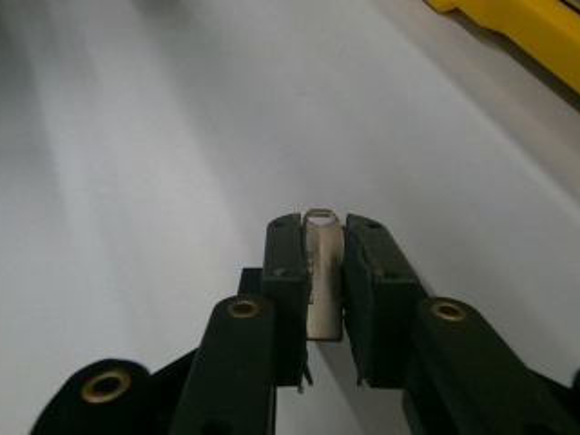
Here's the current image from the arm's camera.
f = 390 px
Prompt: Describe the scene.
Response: A black two-fingered gripper reaches in from the bottom of the view, with a small silvery metal object between its fingertips. Below it is a plain, pale grey-white surface. Part of something yellow shows in the top right corner.

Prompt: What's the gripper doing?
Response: It seems to be picking up or holding a small metal object that looks like a USB stick.

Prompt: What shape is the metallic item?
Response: It is a slim, elongated rectangle with a loop at one end.

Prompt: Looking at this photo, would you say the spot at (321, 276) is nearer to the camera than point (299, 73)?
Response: Yes.

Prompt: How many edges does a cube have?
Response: A cube has twelve edges.

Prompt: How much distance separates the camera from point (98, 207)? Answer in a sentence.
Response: In this image, the depth of point (98, 207) is roughly 0.147 metres.

